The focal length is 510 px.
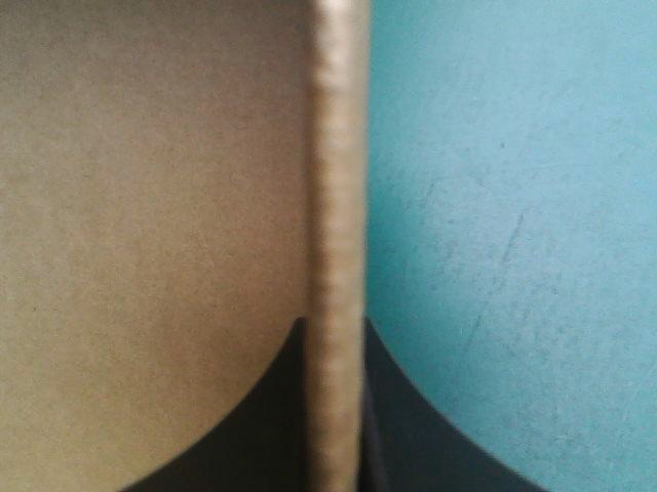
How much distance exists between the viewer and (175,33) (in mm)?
153

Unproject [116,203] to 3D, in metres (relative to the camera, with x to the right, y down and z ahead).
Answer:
(-0.066, -0.006, 0.161)

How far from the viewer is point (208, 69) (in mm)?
154

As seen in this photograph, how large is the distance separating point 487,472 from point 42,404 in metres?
0.16

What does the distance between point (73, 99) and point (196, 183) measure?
0.04m

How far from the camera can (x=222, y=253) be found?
6.42 inches

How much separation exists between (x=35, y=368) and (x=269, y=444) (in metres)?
0.14

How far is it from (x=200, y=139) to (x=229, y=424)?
0.336ft

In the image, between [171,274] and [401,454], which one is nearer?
[401,454]

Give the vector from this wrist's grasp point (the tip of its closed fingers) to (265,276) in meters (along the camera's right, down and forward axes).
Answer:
(-0.021, -0.015, 0.040)

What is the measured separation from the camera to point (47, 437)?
0.18 metres

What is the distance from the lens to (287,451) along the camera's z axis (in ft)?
0.22

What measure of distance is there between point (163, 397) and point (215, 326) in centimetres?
3.1

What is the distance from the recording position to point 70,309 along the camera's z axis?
0.550 feet

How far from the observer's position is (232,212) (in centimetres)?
16.1

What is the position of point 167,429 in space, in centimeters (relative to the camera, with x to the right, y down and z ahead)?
(-5.4, 7.0, 17.3)

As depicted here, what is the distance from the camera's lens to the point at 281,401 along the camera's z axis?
0.08 m

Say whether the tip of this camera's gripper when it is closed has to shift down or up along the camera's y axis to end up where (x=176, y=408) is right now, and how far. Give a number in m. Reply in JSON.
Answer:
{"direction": "down", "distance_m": 0.031}

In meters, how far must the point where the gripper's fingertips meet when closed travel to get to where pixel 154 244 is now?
0.07

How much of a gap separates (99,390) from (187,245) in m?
0.06

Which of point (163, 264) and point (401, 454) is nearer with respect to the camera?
point (401, 454)

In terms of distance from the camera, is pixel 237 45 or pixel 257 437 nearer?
pixel 257 437

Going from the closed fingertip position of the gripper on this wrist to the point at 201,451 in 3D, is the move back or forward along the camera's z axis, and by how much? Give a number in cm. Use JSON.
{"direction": "back", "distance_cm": 5.5}

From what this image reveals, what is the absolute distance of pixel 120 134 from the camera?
0.515ft

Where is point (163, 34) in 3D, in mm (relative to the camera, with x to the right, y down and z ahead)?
(-49, -56, 153)
